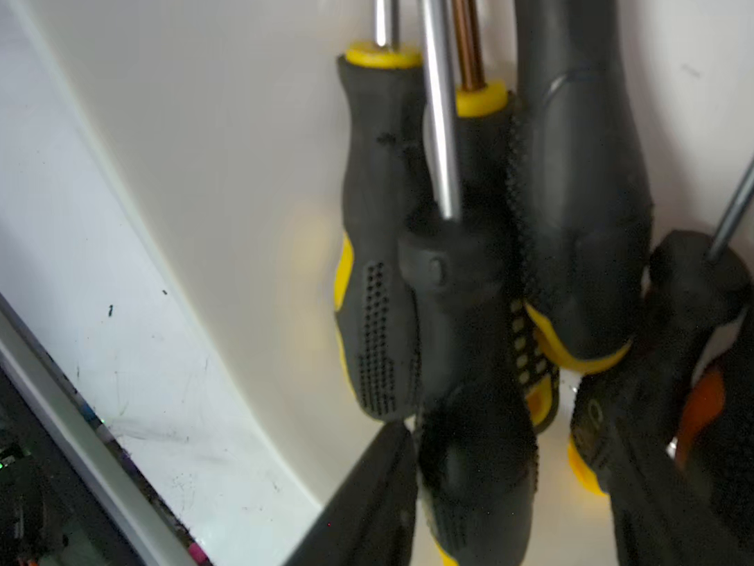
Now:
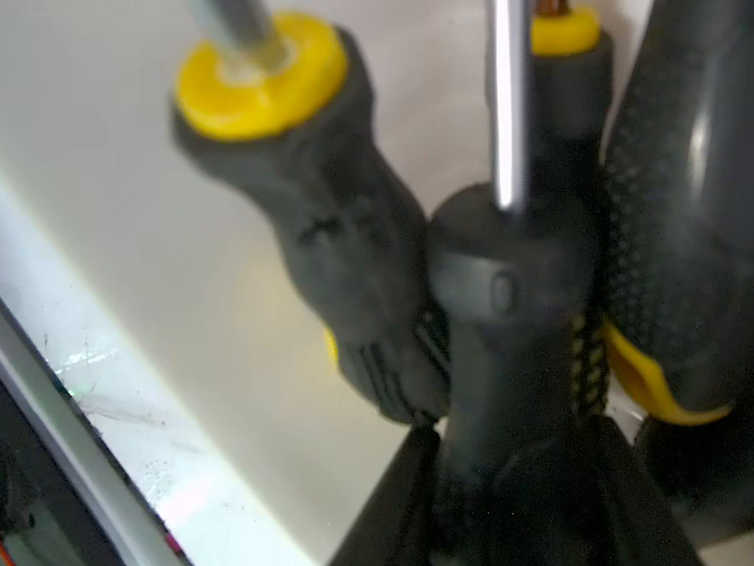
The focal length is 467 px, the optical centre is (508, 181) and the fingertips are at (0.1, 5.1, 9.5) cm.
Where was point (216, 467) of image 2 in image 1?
[237, 472]
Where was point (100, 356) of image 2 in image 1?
[130, 381]
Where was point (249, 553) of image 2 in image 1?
[265, 553]
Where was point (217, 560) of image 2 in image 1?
[237, 562]
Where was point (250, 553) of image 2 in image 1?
[266, 553]
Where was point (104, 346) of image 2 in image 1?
[134, 371]
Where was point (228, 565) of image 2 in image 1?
out of view
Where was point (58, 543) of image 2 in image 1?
[91, 559]
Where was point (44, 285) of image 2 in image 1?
[77, 321]
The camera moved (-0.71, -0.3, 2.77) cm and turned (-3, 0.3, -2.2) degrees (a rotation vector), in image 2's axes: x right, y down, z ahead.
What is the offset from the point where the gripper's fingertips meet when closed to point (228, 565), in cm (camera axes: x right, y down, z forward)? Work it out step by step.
In image 1: out of view, so can't triangulate
Depth ≈ 17.6 cm
Right of the camera ≈ -10.6 cm
Down from the camera ≈ 13.6 cm
From the fingertips = (right, down, depth) − fingertips = (-10.6, 13.6, 17.6) − (0.1, 5.1, 9.5) = (-10.7, 8.5, 8.1) cm
Between the fingers? no
